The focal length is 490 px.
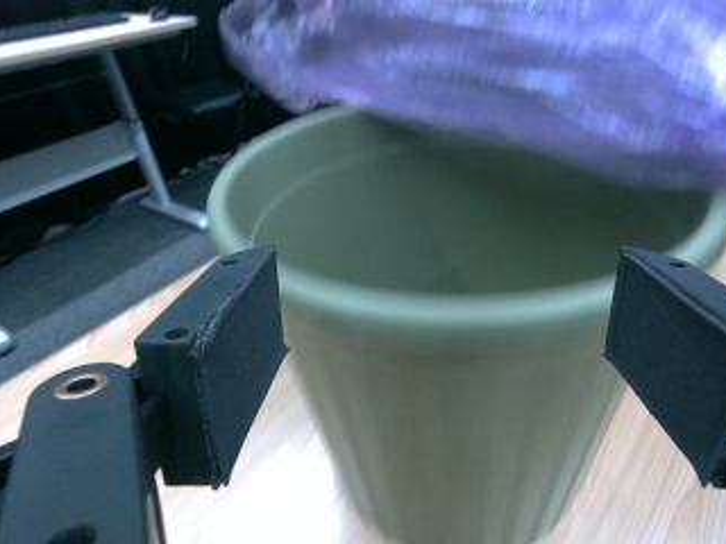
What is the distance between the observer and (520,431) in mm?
179

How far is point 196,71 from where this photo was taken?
2.049m

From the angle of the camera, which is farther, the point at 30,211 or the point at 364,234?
the point at 30,211

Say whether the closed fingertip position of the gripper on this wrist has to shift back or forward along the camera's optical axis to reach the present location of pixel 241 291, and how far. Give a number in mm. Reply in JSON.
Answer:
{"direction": "back", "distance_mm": 26}

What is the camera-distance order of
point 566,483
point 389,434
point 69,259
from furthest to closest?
point 69,259 → point 566,483 → point 389,434

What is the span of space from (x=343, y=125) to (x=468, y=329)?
17.5cm

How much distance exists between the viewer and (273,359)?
0.334ft

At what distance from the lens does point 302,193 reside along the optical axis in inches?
10.81

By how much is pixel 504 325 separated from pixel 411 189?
17.5cm

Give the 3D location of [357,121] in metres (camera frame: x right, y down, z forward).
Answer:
(-0.003, -0.087, 0.284)

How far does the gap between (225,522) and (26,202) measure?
6.633 feet

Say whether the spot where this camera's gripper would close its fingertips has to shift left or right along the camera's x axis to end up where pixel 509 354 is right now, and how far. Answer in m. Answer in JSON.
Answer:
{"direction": "right", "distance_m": 0.026}

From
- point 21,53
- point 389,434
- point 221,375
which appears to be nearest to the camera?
point 221,375

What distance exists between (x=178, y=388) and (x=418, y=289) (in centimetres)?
25.4

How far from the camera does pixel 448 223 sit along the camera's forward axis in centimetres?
31.0

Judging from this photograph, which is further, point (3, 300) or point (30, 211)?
point (30, 211)

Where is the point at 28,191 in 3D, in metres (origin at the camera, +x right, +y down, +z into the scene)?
(-1.120, -0.271, 1.751)

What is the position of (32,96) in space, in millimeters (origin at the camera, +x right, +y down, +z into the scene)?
(-1101, -590, 1744)

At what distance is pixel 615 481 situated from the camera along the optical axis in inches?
11.34

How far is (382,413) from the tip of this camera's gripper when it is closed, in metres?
0.085

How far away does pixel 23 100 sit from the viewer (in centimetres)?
173.4

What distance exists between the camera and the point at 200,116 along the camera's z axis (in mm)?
1774

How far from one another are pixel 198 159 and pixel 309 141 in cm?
222.4

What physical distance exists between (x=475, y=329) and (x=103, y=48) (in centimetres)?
164.3

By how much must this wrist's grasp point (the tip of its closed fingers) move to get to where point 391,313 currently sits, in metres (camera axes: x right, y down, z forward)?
(-0.011, 0.005, 0.040)

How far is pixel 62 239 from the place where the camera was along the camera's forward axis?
6.560 feet

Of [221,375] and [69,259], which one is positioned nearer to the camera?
[221,375]
